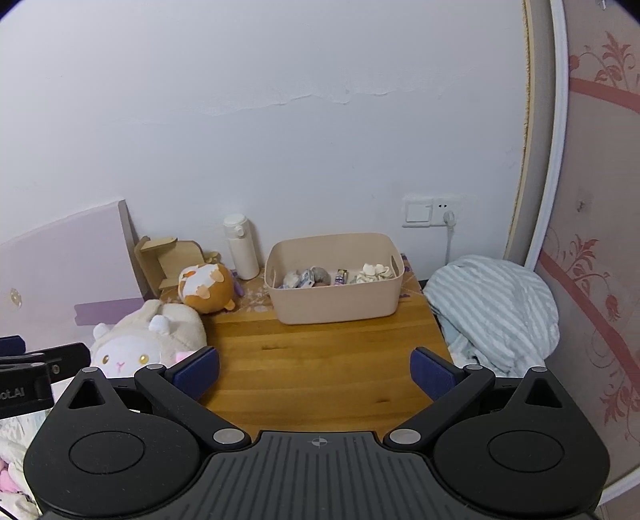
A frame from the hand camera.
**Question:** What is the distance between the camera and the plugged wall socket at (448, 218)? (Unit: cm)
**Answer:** about 79.0 centimetres

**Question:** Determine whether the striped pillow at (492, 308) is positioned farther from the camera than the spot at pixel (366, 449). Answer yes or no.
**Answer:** yes

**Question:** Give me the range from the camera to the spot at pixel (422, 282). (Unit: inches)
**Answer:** about 33.4 inches

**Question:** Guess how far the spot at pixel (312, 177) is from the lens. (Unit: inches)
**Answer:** about 27.6 inches

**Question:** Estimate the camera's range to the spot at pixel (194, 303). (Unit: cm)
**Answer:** about 62.7 centimetres

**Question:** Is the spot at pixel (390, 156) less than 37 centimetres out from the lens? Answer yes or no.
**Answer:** no

